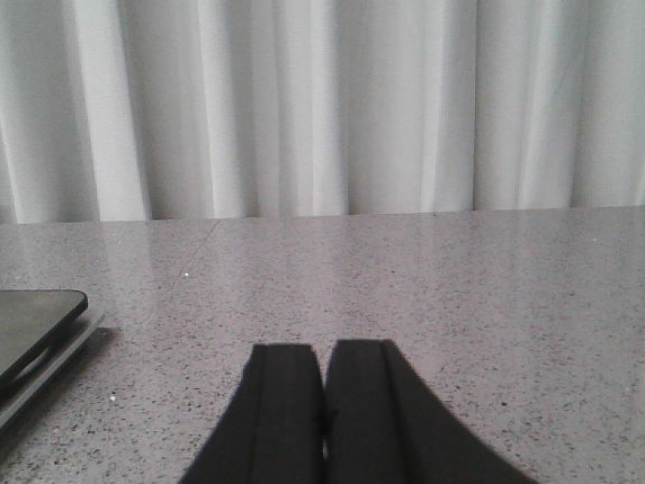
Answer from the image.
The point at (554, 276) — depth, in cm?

around 49.7 cm

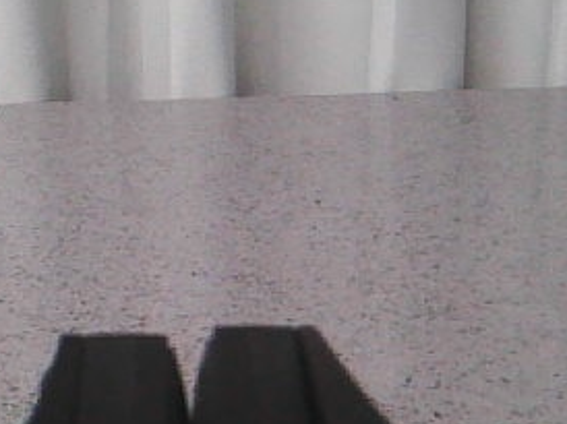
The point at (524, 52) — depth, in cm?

around 72.5 cm

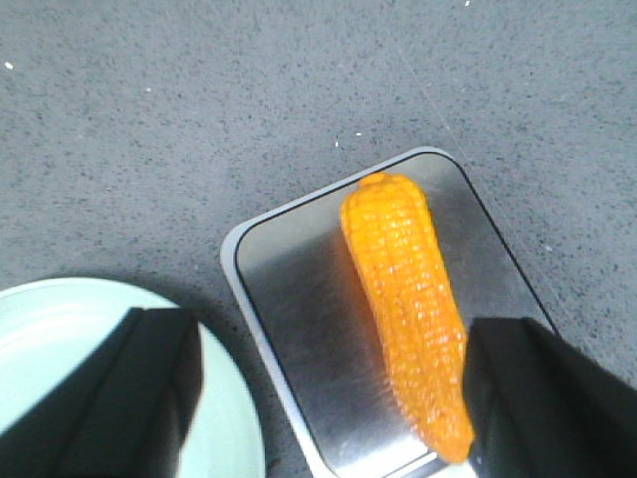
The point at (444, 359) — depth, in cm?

around 25.6 cm

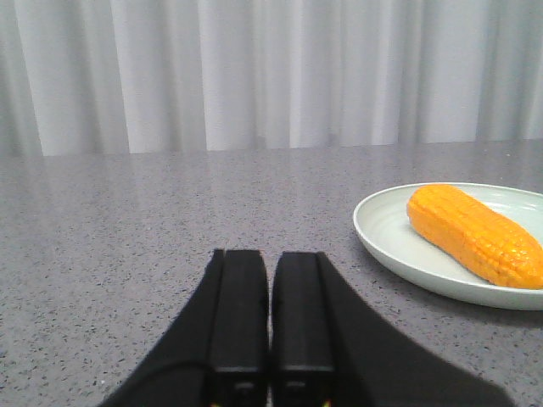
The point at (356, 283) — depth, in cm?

around 30.4 cm

